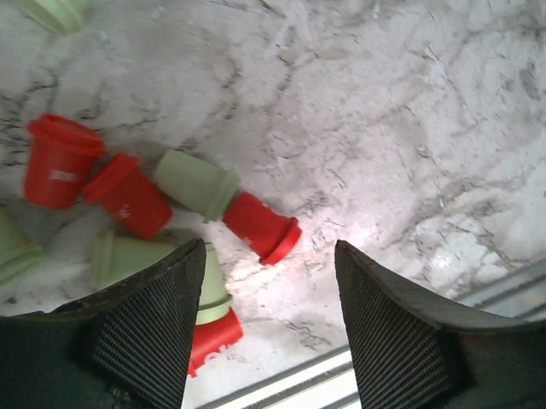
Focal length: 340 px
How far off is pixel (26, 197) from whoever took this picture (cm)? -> 17.1cm
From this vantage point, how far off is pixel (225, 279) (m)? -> 0.225m
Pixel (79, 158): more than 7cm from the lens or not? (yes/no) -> yes
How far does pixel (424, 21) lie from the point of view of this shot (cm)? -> 23.7cm
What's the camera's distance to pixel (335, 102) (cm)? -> 22.8cm
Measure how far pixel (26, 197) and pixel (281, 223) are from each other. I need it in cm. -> 13.6cm
